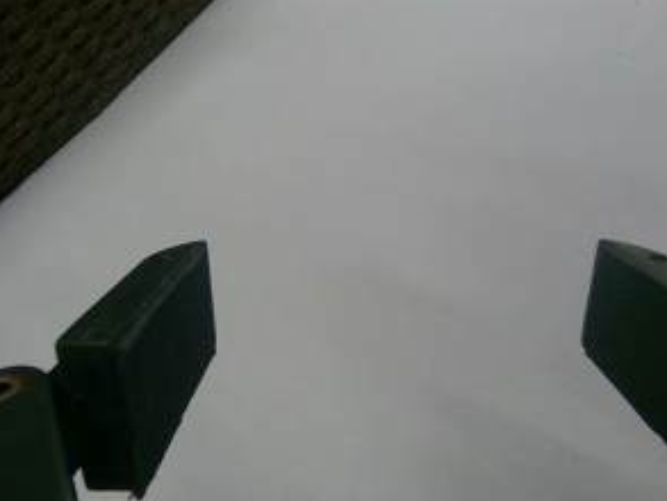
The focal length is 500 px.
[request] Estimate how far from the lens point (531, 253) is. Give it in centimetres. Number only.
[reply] 18.5
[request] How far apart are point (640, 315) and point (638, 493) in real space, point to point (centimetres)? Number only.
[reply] 8.5
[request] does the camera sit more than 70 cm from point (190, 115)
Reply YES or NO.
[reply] NO
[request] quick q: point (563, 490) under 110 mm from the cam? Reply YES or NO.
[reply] NO
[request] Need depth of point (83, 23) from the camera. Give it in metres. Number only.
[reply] 0.345
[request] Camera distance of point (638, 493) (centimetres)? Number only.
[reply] 13.4
